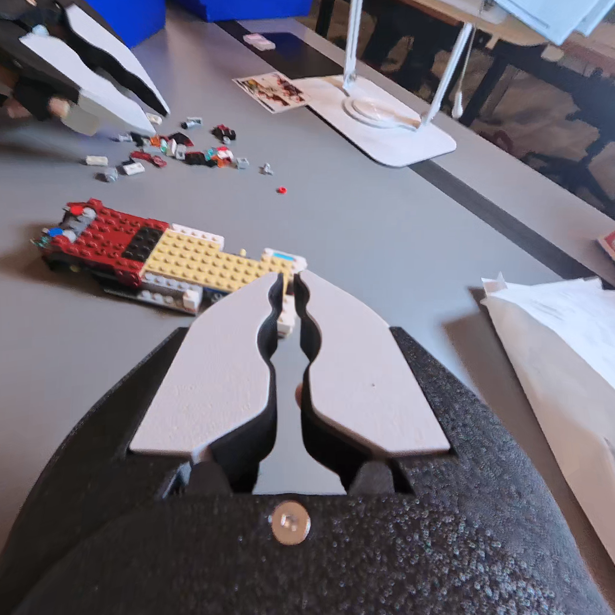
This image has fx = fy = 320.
### i need the depth for point (397, 103)
~0.504 m

### Who is nearer to the camera, point (556, 197) or point (161, 382)?
point (161, 382)

### Camera distance of point (106, 239)?
~0.212 m

### What's the distance from my viewpoint to point (264, 333)?
~0.096 m

### Measure how much further back point (522, 153) is relative to point (448, 209).
~1.969 m

